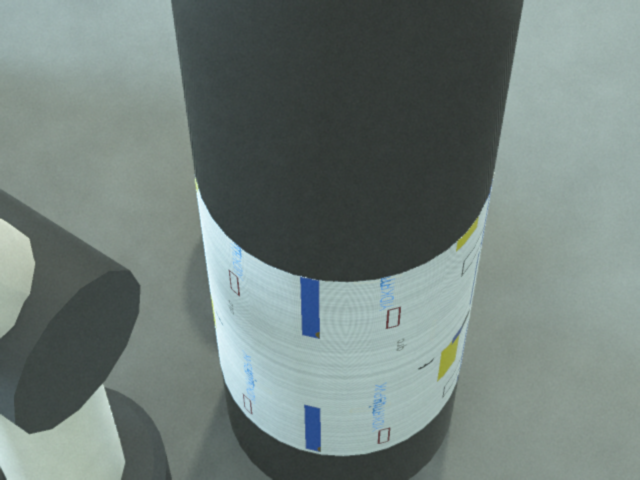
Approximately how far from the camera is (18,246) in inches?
13.99

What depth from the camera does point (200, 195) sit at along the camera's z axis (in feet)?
1.293

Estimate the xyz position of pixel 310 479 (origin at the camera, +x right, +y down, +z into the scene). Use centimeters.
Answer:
(-0.3, 8.7, 49.6)

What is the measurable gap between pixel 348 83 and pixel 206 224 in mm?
104

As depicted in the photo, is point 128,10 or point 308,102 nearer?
point 308,102

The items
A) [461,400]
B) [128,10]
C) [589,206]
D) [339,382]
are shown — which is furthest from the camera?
[128,10]

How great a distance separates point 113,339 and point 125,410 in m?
0.106

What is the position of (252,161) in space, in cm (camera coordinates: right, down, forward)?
(-1.7, -2.0, 34.3)

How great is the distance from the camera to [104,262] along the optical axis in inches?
14.61

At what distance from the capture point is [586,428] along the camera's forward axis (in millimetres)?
524

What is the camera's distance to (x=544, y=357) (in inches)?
21.28

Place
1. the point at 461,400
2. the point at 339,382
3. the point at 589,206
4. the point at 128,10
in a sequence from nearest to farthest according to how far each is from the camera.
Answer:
1. the point at 339,382
2. the point at 461,400
3. the point at 589,206
4. the point at 128,10

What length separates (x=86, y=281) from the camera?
0.359m

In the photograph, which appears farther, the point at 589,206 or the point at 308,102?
the point at 589,206

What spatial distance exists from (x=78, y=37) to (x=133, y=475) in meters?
0.239

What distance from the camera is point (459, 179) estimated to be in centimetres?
35.7

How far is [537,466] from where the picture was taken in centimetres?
51.5

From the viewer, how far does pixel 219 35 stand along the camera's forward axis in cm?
31.8

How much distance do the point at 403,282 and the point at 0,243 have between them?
0.112 m

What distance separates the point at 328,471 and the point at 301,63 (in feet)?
0.706

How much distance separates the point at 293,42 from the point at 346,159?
0.118 feet

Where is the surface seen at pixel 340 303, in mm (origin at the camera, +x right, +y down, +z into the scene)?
(6, 18, 388)
